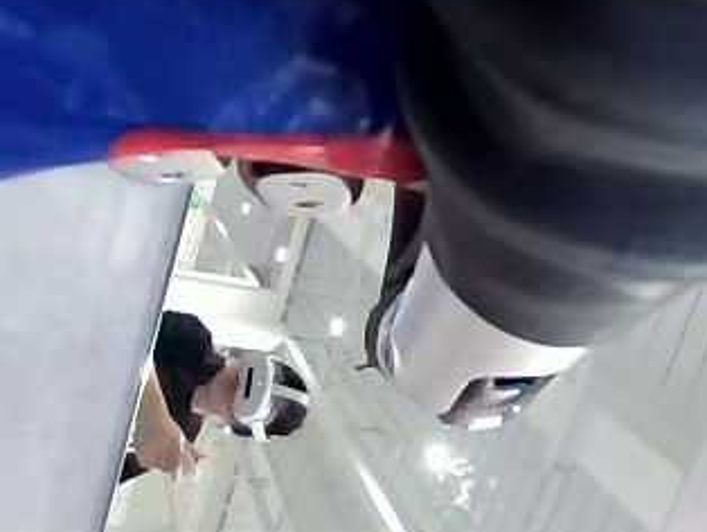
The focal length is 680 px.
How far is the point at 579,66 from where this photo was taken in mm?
61

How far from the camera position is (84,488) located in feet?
1.656

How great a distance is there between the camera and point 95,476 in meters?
0.505

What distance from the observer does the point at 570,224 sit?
0.072 m

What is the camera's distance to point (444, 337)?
125 mm

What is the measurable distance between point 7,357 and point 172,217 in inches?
5.08

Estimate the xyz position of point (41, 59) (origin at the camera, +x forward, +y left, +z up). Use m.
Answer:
(0.072, 0.032, 0.021)

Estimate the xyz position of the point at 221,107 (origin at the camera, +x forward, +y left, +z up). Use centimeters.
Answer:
(7.8, 1.5, 1.8)

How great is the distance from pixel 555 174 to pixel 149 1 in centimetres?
4.6

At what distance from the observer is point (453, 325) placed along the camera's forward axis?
119mm

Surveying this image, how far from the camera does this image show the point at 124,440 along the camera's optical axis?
0.505 meters

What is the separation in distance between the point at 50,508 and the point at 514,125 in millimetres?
519

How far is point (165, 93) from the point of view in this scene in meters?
0.078

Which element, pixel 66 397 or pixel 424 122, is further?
pixel 66 397

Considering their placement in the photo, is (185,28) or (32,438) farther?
(32,438)

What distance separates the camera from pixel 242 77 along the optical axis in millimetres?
77

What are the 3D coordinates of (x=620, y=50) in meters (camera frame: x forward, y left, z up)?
(0.059, -0.024, 0.019)

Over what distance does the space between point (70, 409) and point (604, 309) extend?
0.452 meters

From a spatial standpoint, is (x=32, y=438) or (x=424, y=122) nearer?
(x=424, y=122)

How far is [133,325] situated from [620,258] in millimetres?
436

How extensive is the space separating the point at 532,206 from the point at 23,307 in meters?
0.431
